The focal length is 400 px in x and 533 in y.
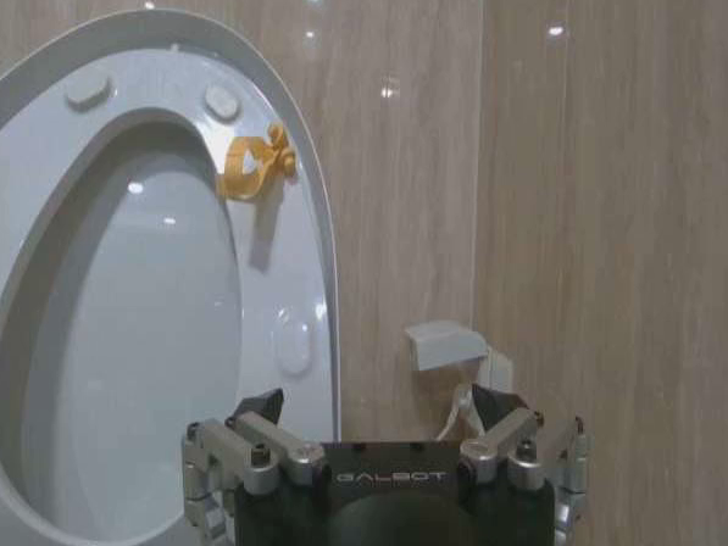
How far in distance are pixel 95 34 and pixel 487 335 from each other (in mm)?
636

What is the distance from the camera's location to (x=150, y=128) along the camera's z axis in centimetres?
40.9

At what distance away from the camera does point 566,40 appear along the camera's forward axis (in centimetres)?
57.7

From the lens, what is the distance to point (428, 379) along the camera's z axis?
67.8 centimetres

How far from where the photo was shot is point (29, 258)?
13.76 inches

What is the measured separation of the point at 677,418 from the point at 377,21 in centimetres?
63.6

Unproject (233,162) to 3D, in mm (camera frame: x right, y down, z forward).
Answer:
(-117, -74, 357)

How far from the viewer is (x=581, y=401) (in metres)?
0.496

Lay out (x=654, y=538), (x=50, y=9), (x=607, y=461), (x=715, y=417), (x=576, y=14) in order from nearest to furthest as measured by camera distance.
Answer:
(x=715, y=417) → (x=654, y=538) → (x=607, y=461) → (x=576, y=14) → (x=50, y=9)

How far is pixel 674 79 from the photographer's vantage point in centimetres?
39.5

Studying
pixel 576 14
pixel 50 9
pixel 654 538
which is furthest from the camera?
pixel 50 9

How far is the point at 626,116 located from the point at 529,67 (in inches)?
9.88

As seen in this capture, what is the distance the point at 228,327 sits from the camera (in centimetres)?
40.8

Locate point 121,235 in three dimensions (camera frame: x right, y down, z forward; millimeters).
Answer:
(-245, -28, 399)

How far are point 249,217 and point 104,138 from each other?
0.505ft

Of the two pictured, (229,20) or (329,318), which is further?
(229,20)

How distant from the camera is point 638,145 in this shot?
434 millimetres

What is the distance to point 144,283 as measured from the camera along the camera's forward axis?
1.308 feet

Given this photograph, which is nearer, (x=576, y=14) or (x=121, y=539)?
(x=121, y=539)

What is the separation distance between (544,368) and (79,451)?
1.857ft

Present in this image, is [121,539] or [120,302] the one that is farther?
[120,302]

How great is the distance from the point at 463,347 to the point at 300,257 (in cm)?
30.9

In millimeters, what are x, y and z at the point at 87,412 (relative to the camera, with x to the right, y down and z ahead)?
(-261, 99, 370)
